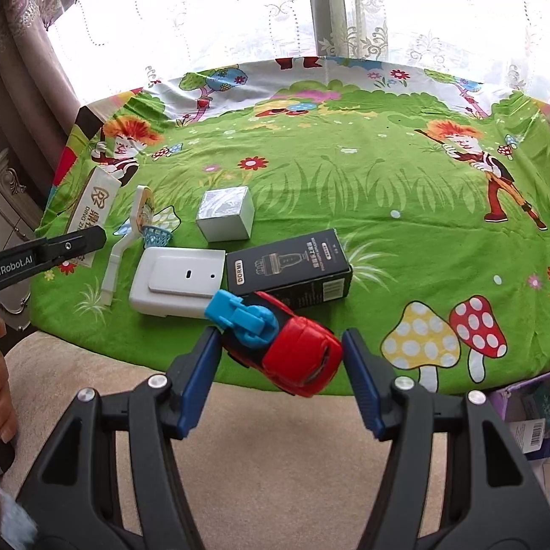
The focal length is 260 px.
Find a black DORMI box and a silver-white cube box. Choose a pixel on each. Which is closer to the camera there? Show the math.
Black DORMI box: pixel (291, 267), depth: about 17.3 cm
Silver-white cube box: pixel (226, 214), depth: about 21.9 cm
Depths: 17.3 < 21.9
Answer: black DORMI box
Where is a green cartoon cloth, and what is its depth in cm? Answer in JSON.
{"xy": [363, 191], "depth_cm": 26.2}
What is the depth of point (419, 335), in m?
0.17
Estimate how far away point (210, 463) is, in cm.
8.9
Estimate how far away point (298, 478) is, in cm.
8.5
